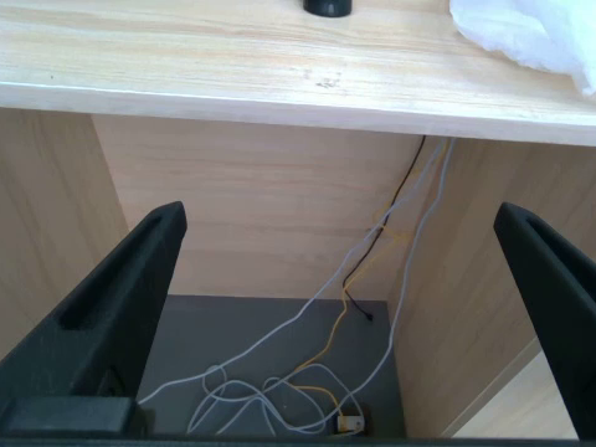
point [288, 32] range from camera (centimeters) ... 37
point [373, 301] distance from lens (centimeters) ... 129
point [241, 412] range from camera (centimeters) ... 107
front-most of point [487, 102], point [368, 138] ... point [487, 102]
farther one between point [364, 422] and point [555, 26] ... point [364, 422]
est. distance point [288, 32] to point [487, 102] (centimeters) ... 19
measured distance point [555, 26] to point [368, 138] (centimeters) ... 58
